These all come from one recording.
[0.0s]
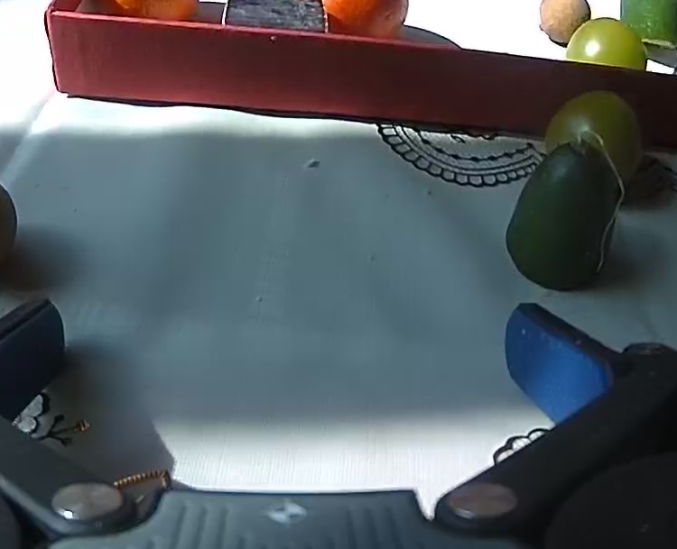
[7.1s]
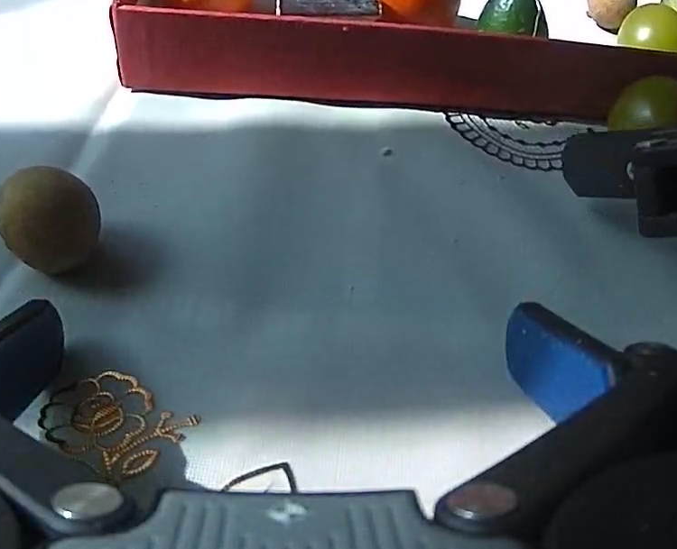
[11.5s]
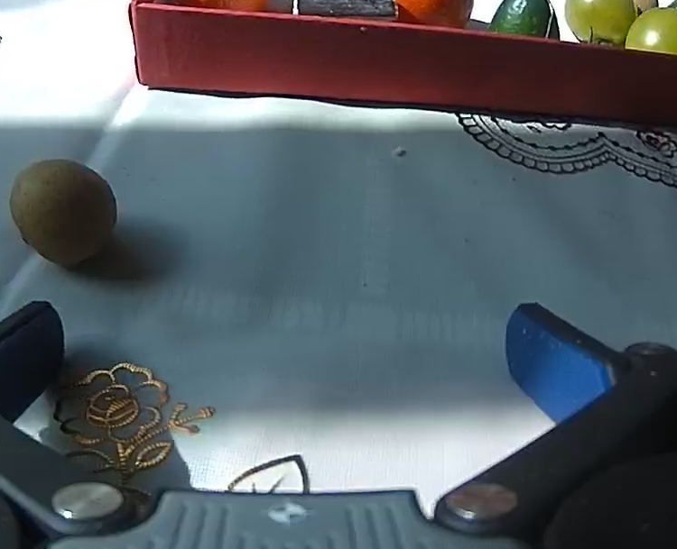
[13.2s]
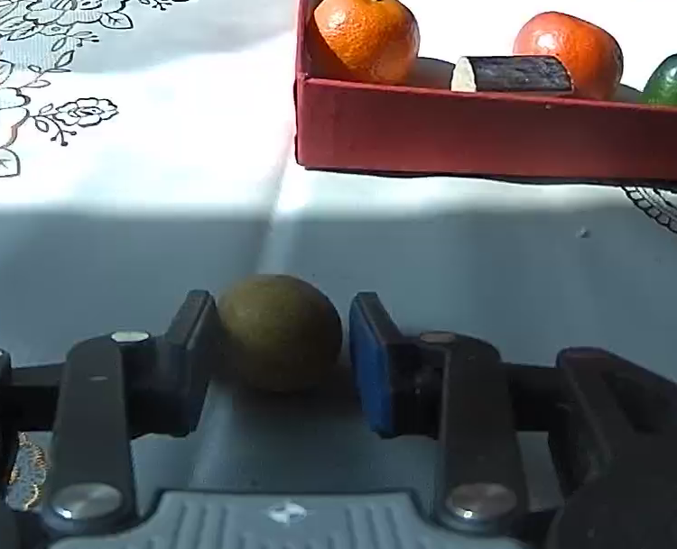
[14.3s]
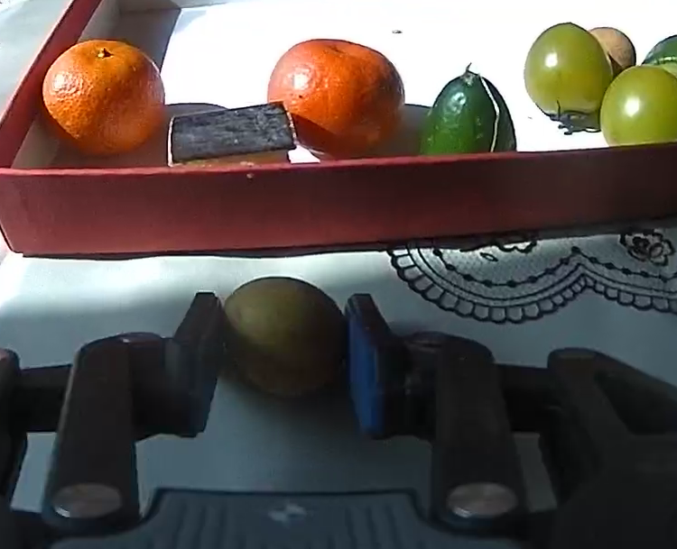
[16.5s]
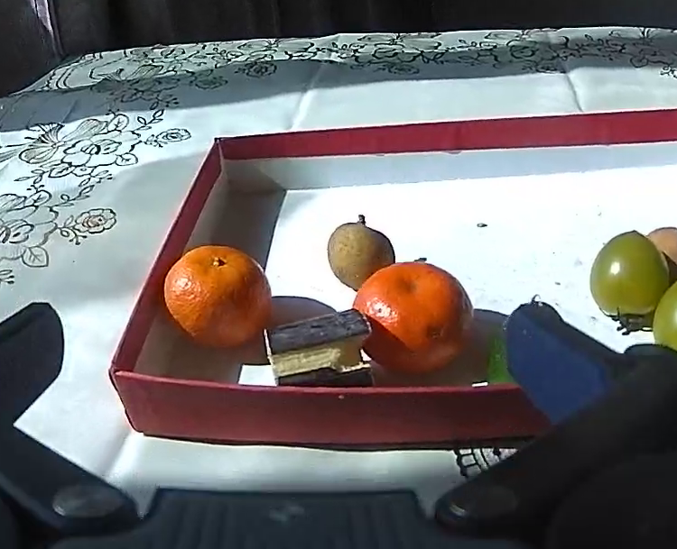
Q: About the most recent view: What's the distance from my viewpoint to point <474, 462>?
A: Approximately 8.8 in
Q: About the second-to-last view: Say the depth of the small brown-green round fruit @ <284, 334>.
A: Approximately 5.5 in
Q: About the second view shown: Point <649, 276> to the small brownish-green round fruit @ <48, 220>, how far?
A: Approximately 6.6 in
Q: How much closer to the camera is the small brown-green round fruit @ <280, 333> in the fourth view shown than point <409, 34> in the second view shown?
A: 2.4 in
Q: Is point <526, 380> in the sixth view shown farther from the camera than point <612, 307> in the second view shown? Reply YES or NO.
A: NO
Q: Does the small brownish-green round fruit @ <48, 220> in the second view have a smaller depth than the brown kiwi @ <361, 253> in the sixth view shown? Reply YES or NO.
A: YES
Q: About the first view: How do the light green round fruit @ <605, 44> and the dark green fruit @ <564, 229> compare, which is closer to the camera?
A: The dark green fruit
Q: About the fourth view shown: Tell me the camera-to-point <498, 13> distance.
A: Approximately 12.4 in
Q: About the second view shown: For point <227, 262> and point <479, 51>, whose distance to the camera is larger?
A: Point <479, 51>
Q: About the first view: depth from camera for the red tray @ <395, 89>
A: Approximately 8.7 in
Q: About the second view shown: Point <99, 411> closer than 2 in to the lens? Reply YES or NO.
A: NO
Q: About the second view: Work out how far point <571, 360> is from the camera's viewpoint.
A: Approximately 4.5 in
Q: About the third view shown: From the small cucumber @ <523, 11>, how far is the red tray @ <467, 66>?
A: Approximately 1.4 in
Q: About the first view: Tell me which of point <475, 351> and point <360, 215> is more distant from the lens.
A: Point <360, 215>
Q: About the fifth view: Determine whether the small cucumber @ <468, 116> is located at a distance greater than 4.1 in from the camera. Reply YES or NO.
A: YES
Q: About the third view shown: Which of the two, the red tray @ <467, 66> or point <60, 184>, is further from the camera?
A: The red tray @ <467, 66>
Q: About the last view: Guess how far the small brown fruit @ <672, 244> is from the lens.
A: Approximately 10.5 in
